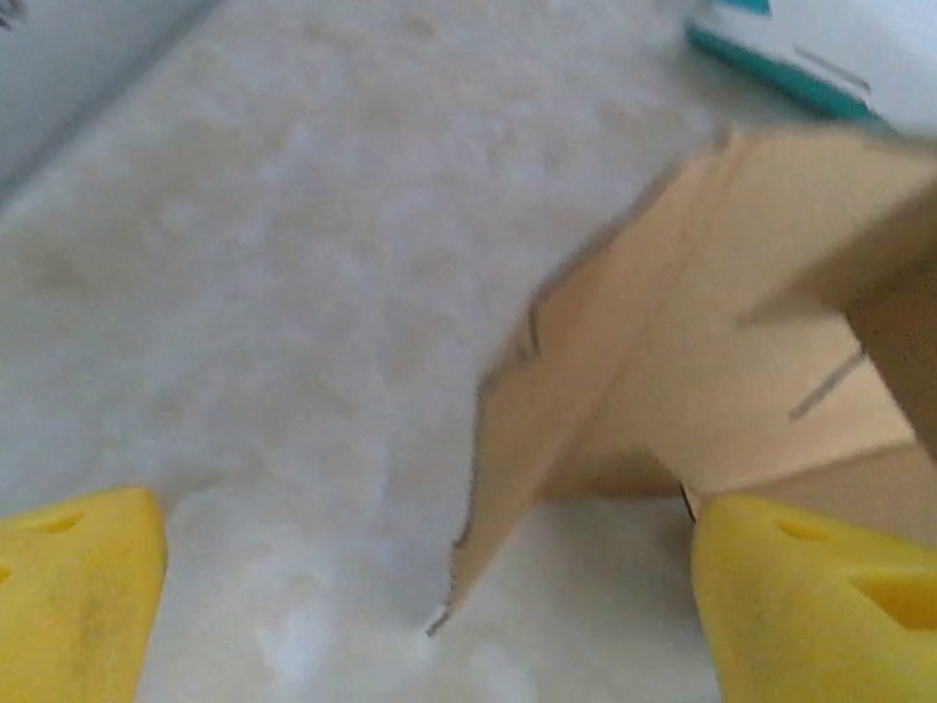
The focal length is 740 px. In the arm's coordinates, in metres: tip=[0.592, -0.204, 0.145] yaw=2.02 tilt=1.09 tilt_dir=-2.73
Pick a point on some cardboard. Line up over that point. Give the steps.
Cardboard: at (799, 329)
Going straight down, the gripper lands at: (393, 666)
Error right in the picture ≈ 0.077 m
Error up in the picture ≈ 0.049 m
Picture right, in the arm's axes = (cos(yaw), sin(yaw)) = (cos(2.02), sin(2.02)) = (-0.434, 0.901)
Picture up, in the arm's axes = (-sin(yaw), cos(yaw)) = (-0.901, -0.434)
Move = error right × picture right + error up × picture up = 0.077 × (-0.434, 0.901) + 0.049 × (-0.901, -0.434) = (-0.078, 0.048) m
Goal = tip + move = (0.592, -0.204) + (-0.078, 0.048) = (0.514, -0.156) m
Length of the move = √((-0.078)² + 0.048²) = 0.092 m
Lined up before moving (within 0.02 m)? 0.092 ≥ 0.02, so no
